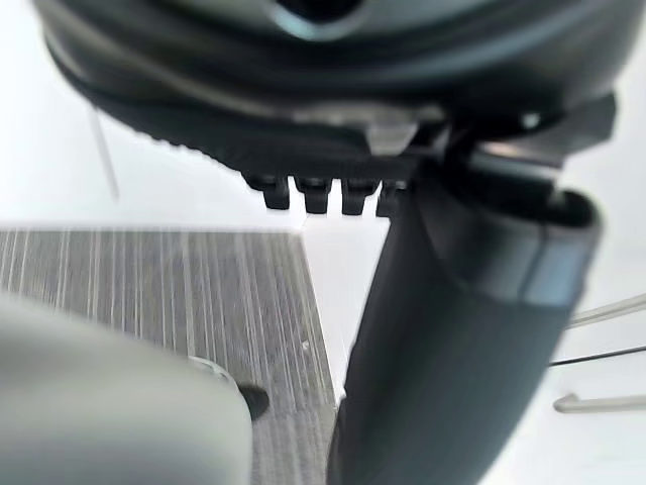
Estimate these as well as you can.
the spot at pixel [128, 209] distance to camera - 55 cm
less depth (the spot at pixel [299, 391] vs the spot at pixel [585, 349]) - the spot at pixel [585, 349]
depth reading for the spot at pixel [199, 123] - 6 cm
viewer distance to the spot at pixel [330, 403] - 63 cm
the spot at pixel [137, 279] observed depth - 58 cm
